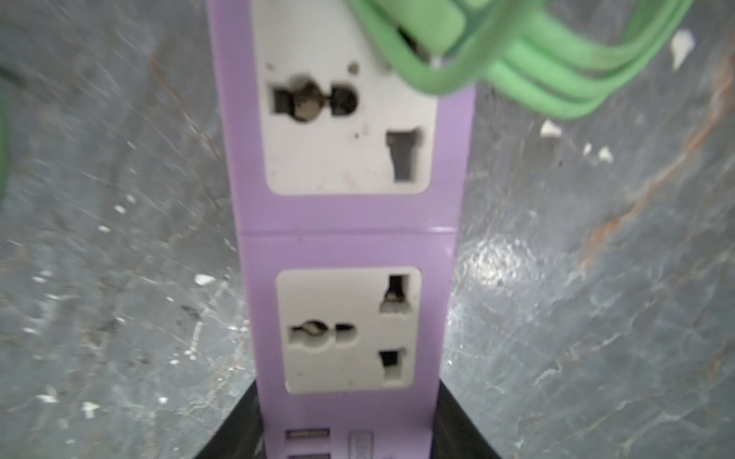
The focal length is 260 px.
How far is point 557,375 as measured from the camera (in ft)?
0.417

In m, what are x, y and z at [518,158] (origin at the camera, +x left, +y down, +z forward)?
(-0.066, -0.027, 0.103)

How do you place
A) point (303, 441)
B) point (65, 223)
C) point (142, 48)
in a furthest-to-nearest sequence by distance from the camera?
point (65, 223) → point (142, 48) → point (303, 441)

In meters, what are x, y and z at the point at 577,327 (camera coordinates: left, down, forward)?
(-0.105, 0.043, 0.120)

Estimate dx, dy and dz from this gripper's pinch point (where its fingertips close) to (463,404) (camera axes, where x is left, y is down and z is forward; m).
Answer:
(-0.059, 0.036, 0.040)

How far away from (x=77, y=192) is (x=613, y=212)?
0.763ft

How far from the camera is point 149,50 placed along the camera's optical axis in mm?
100

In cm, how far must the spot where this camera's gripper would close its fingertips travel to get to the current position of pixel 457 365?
6.5

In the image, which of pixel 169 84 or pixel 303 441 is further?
pixel 169 84

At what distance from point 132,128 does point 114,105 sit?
0.010 metres

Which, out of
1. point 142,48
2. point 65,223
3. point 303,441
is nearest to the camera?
point 303,441

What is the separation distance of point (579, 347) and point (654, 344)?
0.033 metres

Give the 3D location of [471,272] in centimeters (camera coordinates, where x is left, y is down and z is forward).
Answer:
(-5.4, 1.9, 11.6)

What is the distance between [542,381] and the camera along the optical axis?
129 millimetres

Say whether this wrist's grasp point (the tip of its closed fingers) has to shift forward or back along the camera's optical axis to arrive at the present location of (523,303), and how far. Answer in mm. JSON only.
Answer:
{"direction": "forward", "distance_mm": 24}

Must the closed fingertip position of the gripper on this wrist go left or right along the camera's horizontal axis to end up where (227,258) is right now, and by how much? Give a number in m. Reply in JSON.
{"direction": "left", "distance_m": 0.057}

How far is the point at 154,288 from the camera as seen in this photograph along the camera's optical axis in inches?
4.97

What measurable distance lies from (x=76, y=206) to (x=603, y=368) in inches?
10.22

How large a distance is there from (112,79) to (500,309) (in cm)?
19.0

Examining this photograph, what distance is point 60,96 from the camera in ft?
0.347

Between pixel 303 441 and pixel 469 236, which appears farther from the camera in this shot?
pixel 469 236

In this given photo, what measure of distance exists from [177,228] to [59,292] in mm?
75

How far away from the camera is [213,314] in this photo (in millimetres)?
128

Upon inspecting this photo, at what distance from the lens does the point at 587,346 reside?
0.401 feet

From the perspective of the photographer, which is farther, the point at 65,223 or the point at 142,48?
the point at 65,223

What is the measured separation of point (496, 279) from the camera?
0.381 feet

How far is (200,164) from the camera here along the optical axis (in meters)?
0.110
